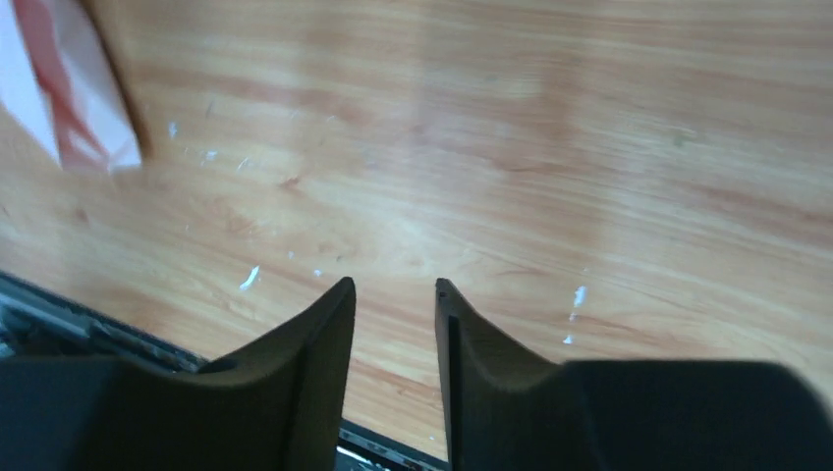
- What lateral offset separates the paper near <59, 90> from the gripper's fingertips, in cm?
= left 25.5
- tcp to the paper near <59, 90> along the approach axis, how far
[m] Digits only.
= 0.197
